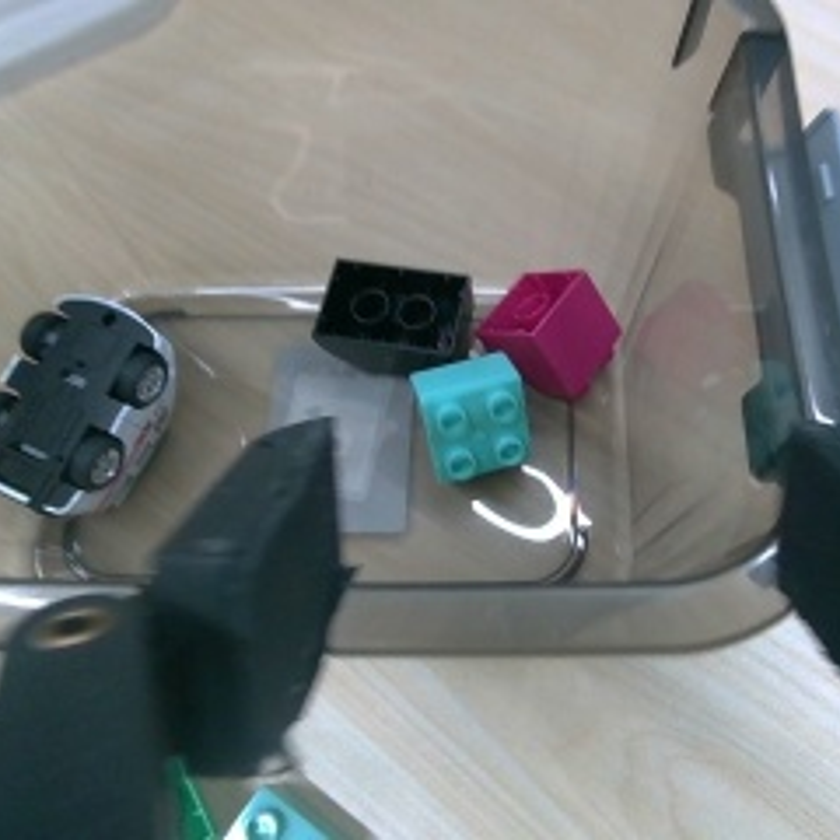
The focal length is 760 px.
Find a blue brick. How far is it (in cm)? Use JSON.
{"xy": [467, 393], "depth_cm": 23.7}
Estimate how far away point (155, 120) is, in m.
0.326
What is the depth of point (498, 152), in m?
0.318
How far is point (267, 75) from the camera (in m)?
0.337
